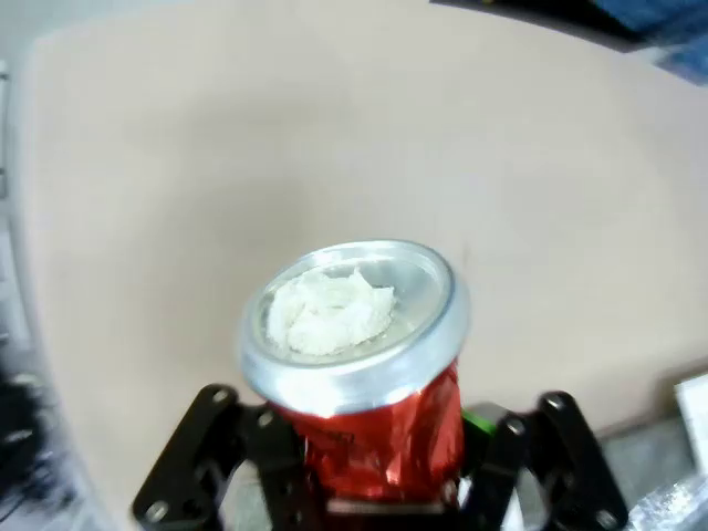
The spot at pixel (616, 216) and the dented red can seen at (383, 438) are 10.6 inches apart.
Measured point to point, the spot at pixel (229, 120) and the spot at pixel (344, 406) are 7.7 inches apart.
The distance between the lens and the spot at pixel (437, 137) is 9.2 inches.
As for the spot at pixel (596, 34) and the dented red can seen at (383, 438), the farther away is the spot at pixel (596, 34).
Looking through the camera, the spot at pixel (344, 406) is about 3.3 inches away.
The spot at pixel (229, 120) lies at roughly 8.7 inches from the camera.
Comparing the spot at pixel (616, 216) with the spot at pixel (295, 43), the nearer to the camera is the spot at pixel (295, 43).
